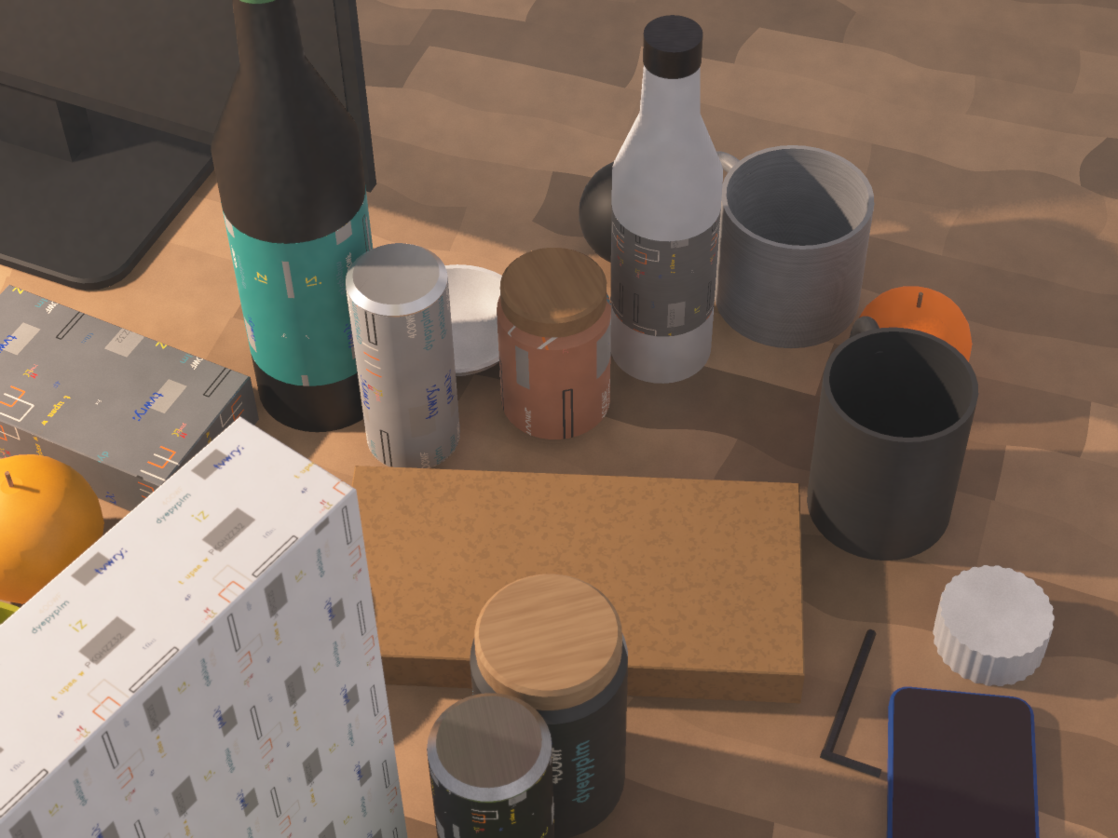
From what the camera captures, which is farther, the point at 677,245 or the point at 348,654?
the point at 677,245

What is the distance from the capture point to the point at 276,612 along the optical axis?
0.680m

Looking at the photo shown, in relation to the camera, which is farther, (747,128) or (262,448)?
(747,128)

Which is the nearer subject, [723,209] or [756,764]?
[756,764]

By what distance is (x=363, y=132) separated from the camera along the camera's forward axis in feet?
3.588

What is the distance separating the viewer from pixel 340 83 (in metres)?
1.071

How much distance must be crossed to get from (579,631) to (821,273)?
1.085ft

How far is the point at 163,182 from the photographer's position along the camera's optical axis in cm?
122.9

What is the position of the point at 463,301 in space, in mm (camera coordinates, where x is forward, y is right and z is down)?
(1161, -58, -71)

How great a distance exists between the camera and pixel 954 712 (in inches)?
38.08

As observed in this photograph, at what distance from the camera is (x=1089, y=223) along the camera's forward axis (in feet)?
3.963

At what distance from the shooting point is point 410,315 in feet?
3.232

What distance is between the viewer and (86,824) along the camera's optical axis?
643mm

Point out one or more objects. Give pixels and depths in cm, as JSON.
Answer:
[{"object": "box", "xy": [108, 398], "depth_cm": 107.2}, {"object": "cap", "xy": [993, 625], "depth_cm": 98.0}]

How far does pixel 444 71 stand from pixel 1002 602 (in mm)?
555

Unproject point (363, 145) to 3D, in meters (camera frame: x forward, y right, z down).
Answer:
(1.101, -0.112, -0.156)

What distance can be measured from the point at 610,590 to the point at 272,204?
26.2cm

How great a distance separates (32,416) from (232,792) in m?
0.410
